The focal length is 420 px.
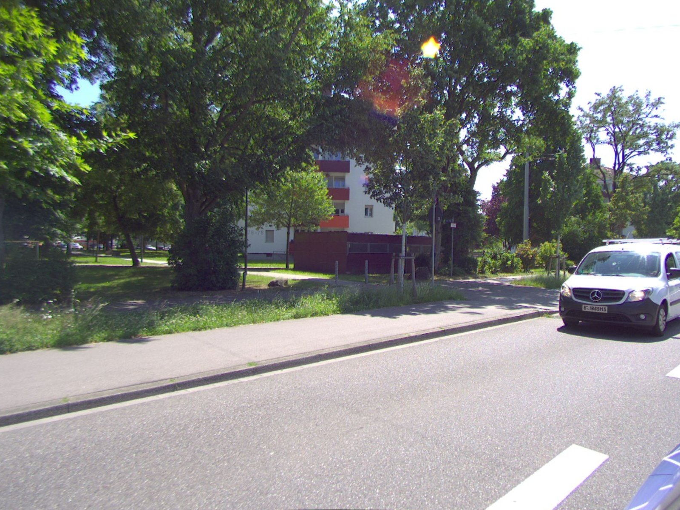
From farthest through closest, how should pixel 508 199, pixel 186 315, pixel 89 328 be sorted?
pixel 508 199 → pixel 186 315 → pixel 89 328

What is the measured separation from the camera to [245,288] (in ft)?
45.8

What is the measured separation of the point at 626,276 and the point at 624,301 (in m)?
0.68

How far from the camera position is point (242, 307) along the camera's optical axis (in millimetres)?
8485

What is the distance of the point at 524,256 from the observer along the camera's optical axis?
2685 centimetres

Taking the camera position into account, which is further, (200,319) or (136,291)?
(136,291)

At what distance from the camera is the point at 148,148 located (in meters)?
12.6

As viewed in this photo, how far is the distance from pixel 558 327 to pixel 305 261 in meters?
17.6

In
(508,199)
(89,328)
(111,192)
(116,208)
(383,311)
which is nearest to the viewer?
(89,328)

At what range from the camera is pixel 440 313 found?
9.62 m

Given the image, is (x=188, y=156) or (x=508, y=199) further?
(x=508, y=199)

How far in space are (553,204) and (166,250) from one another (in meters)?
16.7

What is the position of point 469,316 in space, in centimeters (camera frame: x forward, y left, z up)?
(923, -283, -130)

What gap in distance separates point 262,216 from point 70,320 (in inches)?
831

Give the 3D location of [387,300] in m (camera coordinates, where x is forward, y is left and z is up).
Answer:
(10.81, -1.21, -1.12)

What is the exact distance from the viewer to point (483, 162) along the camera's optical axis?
24566 mm

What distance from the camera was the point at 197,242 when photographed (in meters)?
13.4

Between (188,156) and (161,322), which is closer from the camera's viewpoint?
(161,322)

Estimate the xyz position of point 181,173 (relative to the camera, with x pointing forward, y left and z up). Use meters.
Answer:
(11.98, 4.51, 2.25)

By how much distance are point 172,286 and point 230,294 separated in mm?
2783

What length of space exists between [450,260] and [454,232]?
2356mm

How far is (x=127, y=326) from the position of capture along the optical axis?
6.94 meters

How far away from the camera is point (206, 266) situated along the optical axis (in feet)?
43.3
